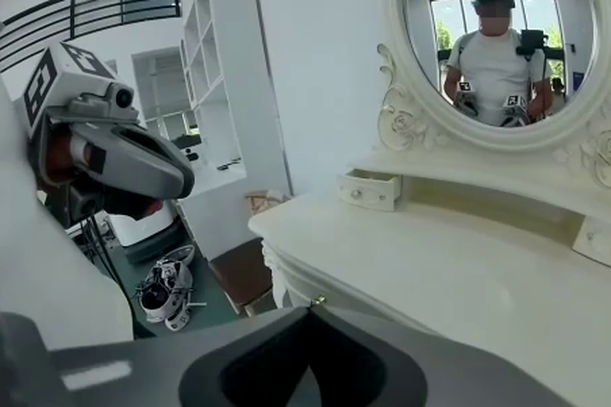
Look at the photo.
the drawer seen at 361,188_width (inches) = 3.5
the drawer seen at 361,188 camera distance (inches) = 20.8
